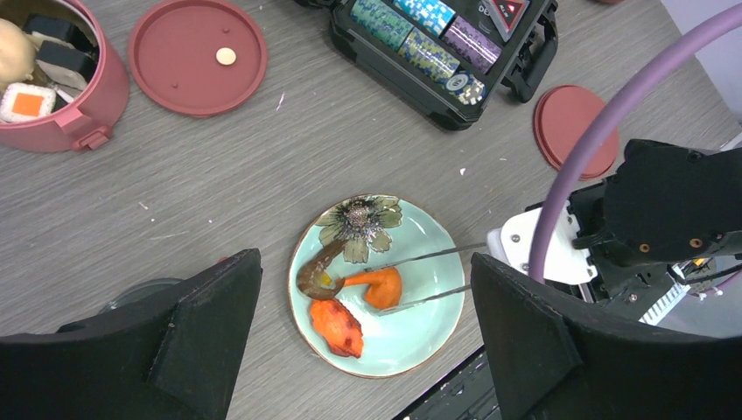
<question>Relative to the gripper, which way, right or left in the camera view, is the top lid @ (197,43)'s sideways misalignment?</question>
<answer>left</answer>
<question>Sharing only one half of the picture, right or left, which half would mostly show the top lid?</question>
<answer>left</answer>
